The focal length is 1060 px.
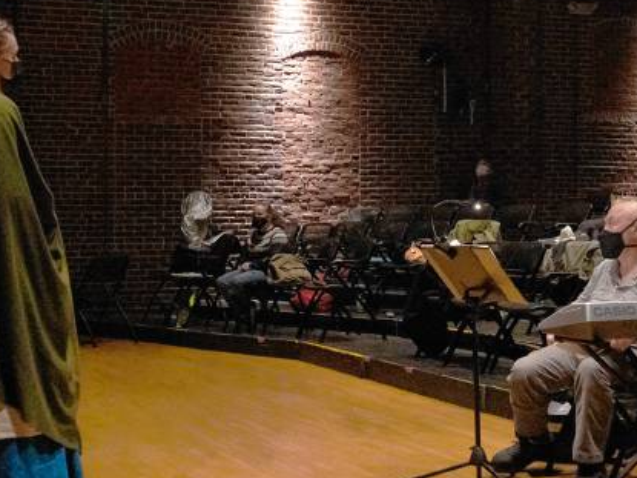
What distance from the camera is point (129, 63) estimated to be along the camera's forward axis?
396 inches

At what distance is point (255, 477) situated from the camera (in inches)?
170

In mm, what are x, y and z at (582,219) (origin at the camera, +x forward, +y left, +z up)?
(9596, -2363, 181)

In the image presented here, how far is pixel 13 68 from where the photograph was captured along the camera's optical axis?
271 cm

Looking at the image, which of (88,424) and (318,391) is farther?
(318,391)

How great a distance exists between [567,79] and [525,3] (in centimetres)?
91

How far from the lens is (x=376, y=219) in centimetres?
1002

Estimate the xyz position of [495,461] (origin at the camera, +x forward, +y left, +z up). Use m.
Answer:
(4.37, -0.71, -0.90)

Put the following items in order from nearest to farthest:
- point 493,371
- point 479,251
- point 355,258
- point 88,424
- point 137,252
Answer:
point 479,251 < point 88,424 < point 493,371 < point 355,258 < point 137,252

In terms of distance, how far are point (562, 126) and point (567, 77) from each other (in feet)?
1.74

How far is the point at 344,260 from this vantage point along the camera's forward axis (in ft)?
28.1

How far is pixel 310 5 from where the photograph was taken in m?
10.8

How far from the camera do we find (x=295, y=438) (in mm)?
5080

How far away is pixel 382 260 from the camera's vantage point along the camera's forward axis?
932 cm

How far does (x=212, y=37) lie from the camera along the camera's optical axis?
10391mm

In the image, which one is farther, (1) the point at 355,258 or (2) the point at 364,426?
(1) the point at 355,258

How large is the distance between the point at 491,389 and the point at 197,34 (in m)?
5.79

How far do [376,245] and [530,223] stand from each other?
1.29 m

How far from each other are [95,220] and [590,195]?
516 cm

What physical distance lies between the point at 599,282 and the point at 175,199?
20.7ft

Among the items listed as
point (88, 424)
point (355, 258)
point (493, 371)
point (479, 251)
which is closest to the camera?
point (479, 251)

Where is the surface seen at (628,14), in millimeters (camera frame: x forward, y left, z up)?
(11696, -3410, 2466)

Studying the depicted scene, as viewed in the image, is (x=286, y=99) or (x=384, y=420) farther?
(x=286, y=99)
